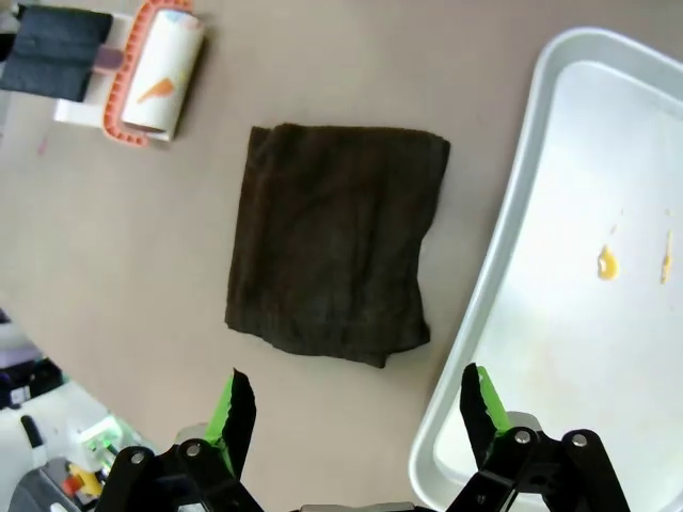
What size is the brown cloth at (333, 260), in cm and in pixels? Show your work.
True size: about 16.4 cm
Edges: (324, 354), (348, 127)
Size in the image = sqrt((348 - 324)^2 + (354 - 127)^2) = 228 px
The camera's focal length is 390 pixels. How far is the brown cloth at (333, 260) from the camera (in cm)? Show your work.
Distance from the camera = focal length * true size / size in the image = 390 * 16.4 / 228 = 28.1 cm
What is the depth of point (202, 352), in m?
0.334
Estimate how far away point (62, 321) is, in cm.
42.0
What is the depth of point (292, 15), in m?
0.279
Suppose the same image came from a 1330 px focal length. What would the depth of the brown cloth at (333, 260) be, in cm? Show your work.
Distance from the camera = focal length * true size / size in the image = 1330 * 16.4 / 228 = 95.7 cm
